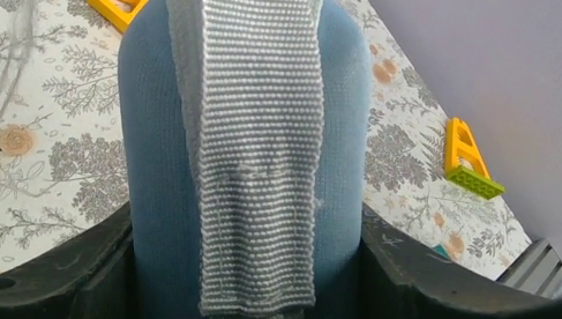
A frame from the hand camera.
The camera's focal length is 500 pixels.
- How far away from the viewer does the spot at pixel <89, 43> sit? In inches, please.
= 19.6
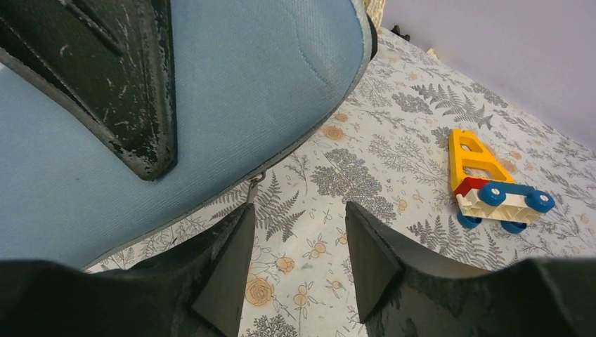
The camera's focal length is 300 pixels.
- How far away from the viewer does the spot at pixel <501, 230> sit? In inches, please.
= 15.7
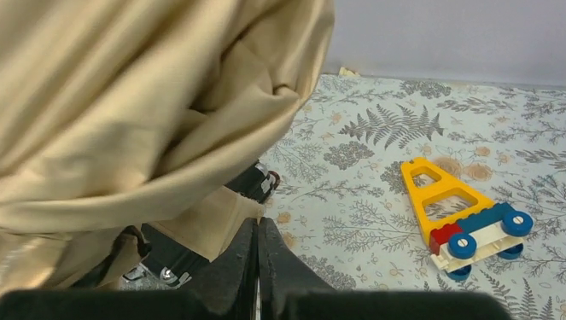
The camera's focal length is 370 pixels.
- How far away from the viewer does the spot at pixel <100, 207> sit? In inches, please.
= 3.1
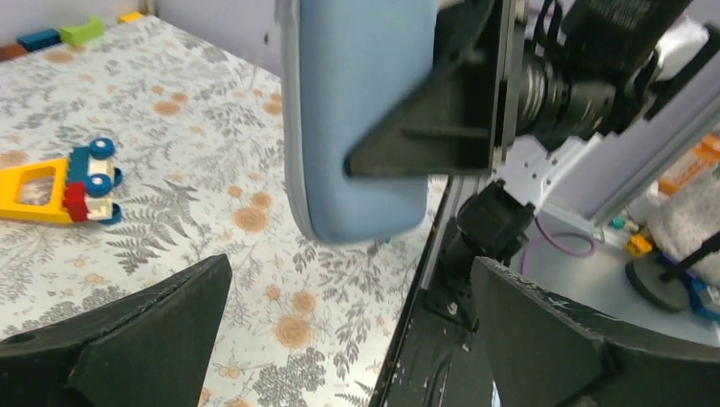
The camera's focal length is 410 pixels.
- How far away from the viewer does the spot at pixel <633, 165> sit? In inches, please.
= 29.1
